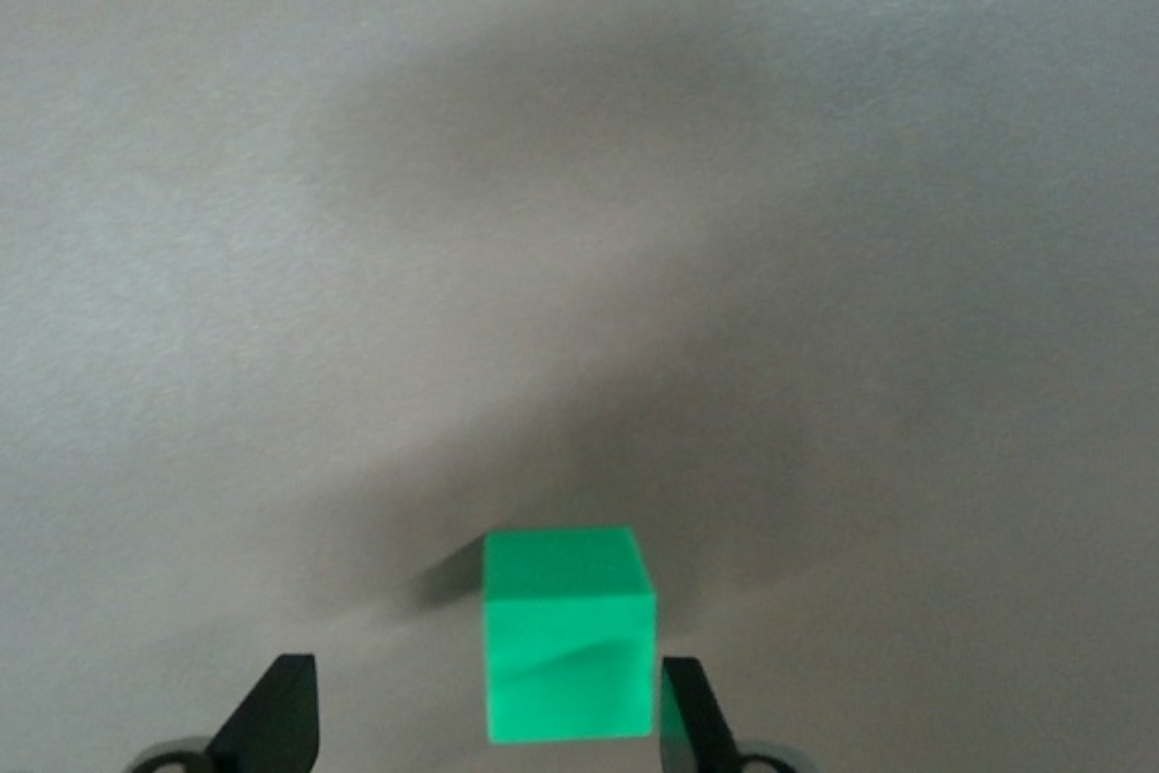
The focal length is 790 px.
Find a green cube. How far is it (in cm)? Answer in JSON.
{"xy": [569, 609], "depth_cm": 15.4}
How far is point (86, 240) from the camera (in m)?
0.17
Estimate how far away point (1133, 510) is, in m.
0.19
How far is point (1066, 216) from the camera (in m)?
0.17
